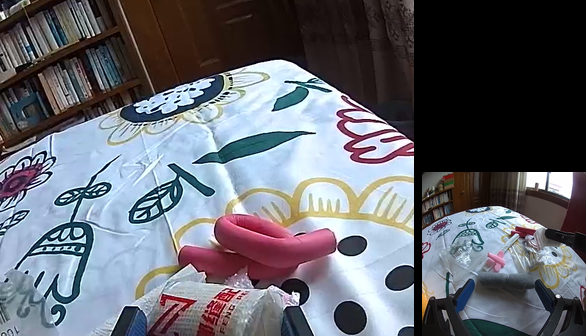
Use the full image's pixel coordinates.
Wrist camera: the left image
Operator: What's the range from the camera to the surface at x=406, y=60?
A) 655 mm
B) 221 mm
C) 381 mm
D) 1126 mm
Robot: D)
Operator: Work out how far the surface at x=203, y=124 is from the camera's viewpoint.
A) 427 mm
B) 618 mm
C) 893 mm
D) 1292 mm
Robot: A)
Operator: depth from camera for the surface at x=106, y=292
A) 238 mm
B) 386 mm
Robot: A)
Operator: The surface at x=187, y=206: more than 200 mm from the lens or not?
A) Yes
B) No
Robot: A)
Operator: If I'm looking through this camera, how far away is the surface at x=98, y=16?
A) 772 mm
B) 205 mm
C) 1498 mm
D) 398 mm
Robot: C)
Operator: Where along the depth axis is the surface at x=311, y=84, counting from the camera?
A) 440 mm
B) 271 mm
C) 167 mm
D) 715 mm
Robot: A)
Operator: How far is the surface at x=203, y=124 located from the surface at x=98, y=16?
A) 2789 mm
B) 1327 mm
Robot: B)
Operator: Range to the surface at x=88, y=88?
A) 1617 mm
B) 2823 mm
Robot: A)
